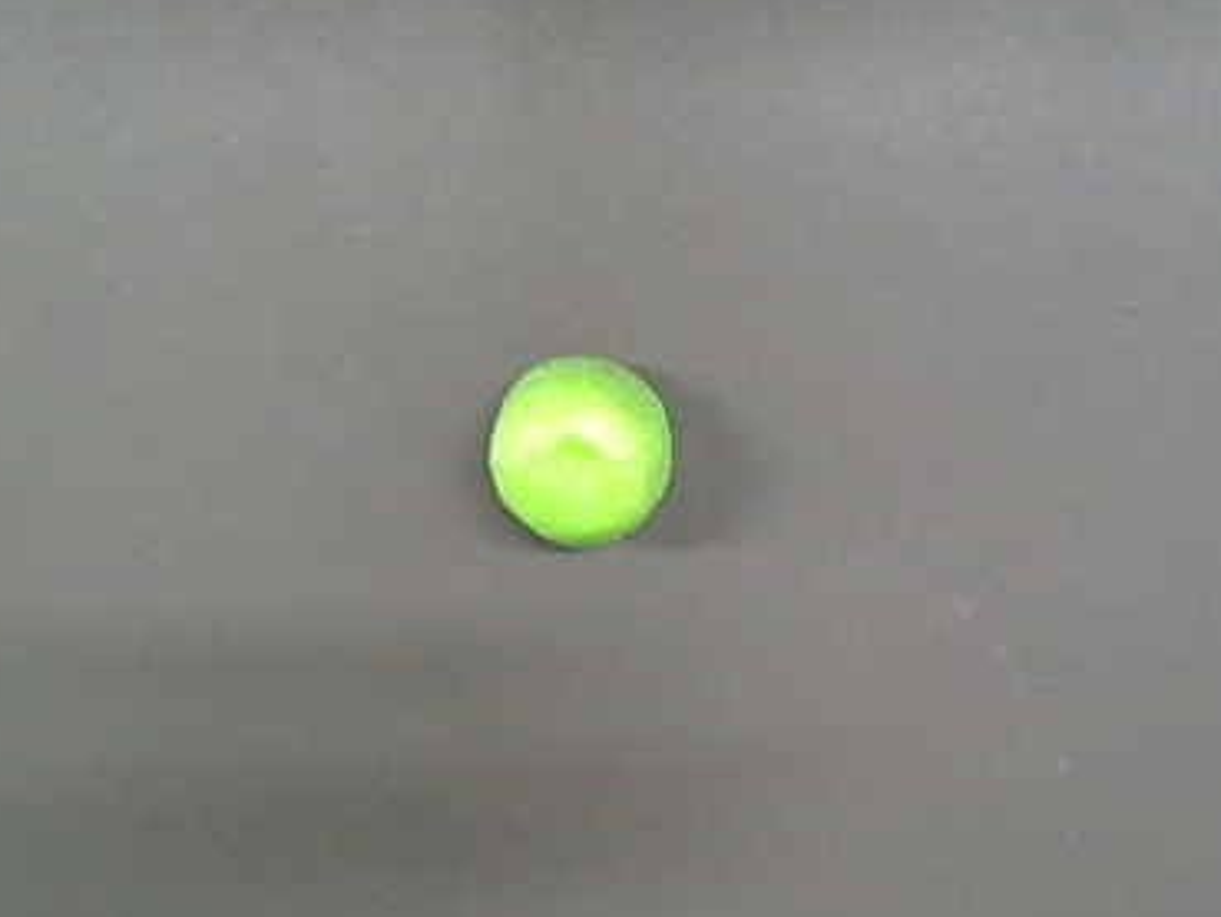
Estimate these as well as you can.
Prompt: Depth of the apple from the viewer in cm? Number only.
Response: 48.9

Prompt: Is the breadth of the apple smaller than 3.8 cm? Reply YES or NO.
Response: NO

